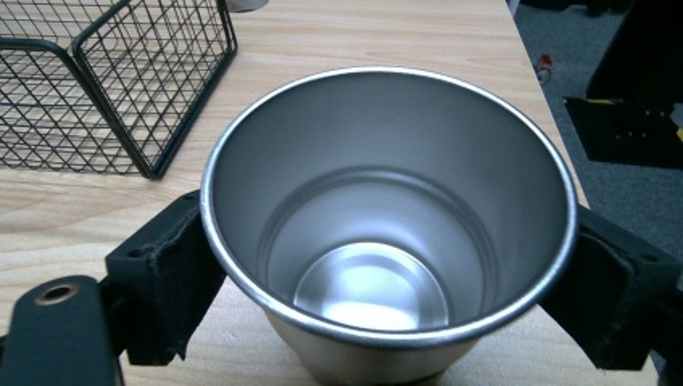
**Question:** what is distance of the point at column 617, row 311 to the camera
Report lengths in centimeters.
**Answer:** 6.1 cm

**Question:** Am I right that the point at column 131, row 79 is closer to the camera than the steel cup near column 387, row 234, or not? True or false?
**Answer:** False

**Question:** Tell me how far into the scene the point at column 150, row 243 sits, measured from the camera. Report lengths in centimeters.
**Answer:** 6.4 cm

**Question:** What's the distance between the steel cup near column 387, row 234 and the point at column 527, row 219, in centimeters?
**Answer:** 5.1 cm

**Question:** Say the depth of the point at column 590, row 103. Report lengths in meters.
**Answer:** 1.170 m

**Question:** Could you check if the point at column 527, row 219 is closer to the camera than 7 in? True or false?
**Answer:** True

